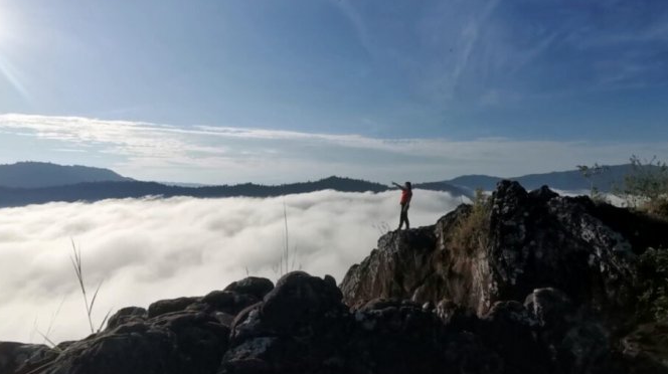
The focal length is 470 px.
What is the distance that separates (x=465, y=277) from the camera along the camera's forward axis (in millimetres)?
13073

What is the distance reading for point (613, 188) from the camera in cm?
1619

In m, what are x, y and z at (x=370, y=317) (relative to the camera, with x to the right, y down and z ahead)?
(0.67, 2.37, 8.42)

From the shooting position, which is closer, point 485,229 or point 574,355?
point 574,355

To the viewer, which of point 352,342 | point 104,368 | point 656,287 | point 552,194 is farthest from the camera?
point 552,194

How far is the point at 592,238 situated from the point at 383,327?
20.0ft

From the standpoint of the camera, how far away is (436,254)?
14.5 metres

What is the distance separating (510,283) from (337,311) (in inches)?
195

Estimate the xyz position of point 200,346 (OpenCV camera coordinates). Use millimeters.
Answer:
(-2224, 2665, 7754)

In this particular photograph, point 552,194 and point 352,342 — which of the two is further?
point 552,194

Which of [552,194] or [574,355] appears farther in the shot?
[552,194]

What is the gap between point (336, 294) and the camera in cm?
880

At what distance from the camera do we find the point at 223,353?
789 centimetres

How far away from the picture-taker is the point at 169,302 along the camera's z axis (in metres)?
10.1

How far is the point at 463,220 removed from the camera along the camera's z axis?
559 inches

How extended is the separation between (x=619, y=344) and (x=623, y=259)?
2213 mm

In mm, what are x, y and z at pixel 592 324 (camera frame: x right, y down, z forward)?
(4530, 2413, 8125)

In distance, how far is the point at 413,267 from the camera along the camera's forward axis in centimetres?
1477

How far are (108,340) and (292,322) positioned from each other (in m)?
2.91

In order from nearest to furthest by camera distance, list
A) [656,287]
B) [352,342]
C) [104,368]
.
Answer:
[104,368] < [352,342] < [656,287]

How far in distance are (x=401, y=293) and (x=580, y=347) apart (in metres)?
7.14

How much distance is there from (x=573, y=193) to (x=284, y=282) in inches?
400

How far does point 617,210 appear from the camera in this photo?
477 inches
